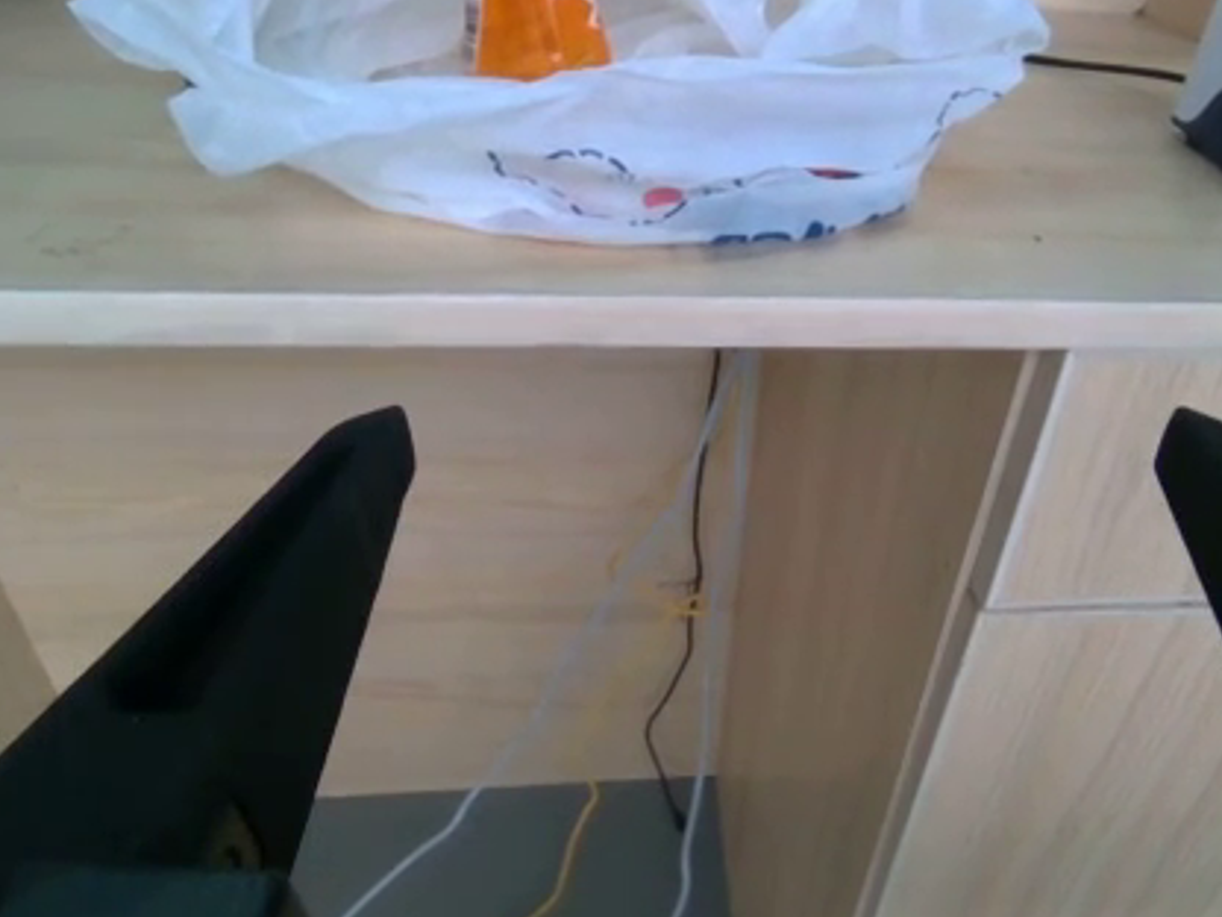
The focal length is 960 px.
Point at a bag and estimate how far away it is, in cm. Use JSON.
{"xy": [577, 107], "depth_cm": 30.9}
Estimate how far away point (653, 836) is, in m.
1.159
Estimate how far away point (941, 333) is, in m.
0.333
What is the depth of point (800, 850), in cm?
74.8
